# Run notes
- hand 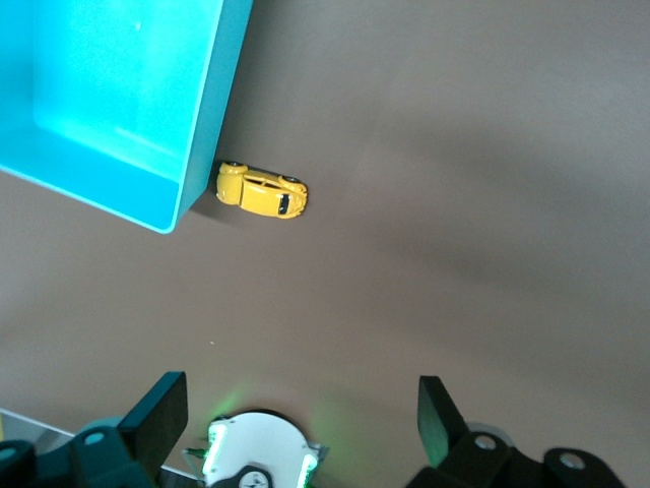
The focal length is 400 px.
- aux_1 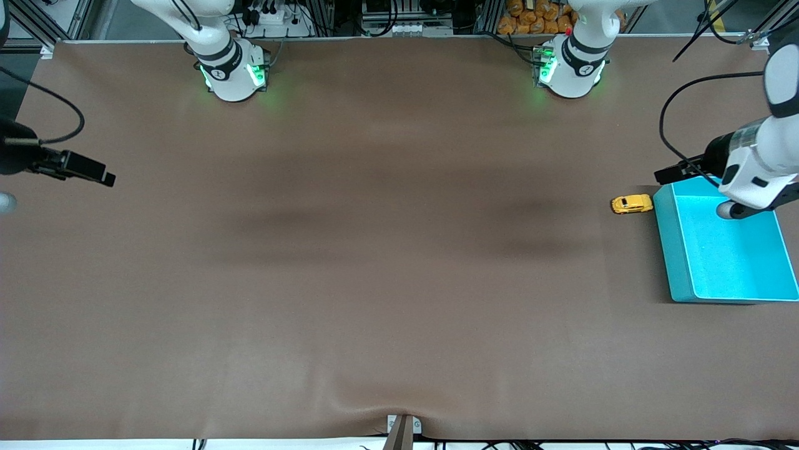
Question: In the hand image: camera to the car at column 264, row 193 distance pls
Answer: 437 mm.

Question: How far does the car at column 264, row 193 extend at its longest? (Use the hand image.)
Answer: 107 mm.

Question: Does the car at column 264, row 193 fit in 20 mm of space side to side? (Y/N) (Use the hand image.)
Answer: N.

